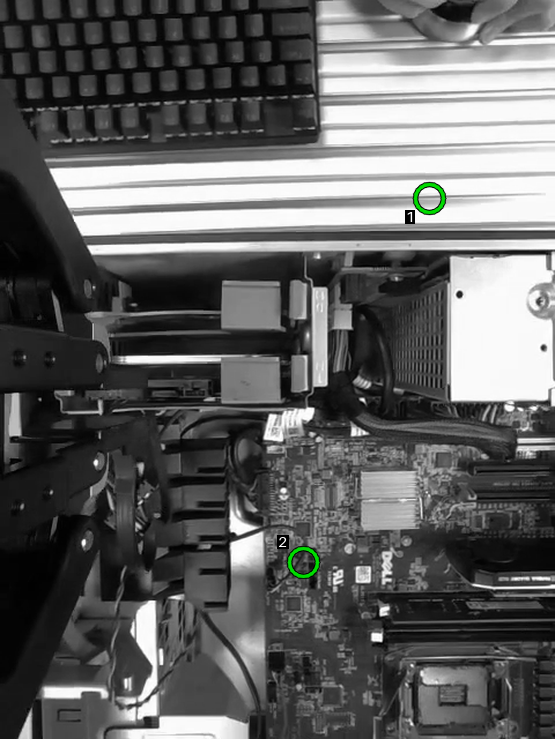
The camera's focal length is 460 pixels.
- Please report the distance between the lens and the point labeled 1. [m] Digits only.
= 0.36
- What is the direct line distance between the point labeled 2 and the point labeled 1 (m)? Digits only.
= 0.30
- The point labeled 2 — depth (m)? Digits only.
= 0.35
